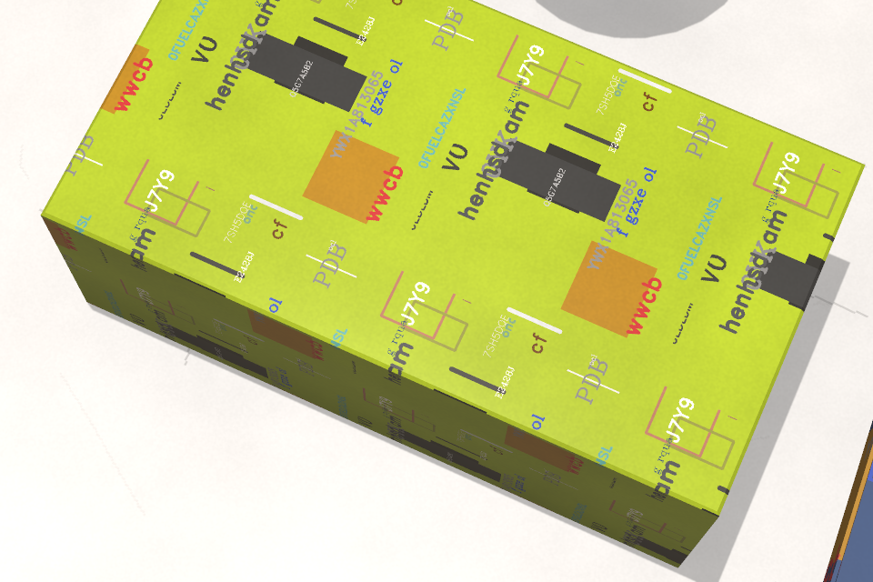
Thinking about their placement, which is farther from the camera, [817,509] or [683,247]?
[817,509]

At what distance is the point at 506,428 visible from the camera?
1.352 ft

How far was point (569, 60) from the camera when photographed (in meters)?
0.432

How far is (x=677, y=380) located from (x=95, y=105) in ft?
0.583

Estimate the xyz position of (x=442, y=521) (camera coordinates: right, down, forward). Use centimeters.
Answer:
(0.1, 5.6, 46.6)

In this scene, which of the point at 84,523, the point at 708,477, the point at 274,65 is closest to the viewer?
the point at 708,477

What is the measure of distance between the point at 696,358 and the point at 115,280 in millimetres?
135

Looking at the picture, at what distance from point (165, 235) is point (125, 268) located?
18 mm

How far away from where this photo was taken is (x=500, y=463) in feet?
1.456

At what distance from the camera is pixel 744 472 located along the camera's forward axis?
471mm

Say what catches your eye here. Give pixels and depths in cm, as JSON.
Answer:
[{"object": "box", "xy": [460, 242], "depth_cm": 41.9}]

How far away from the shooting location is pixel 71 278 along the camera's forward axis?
483mm

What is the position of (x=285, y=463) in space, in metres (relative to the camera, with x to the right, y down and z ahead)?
(-0.037, 0.042, 0.470)

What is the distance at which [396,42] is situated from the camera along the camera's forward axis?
43.3 centimetres

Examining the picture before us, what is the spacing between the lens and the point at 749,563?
464 millimetres

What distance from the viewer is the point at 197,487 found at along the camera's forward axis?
0.468 meters

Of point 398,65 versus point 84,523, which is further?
point 84,523

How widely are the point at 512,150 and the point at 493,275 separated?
29 millimetres
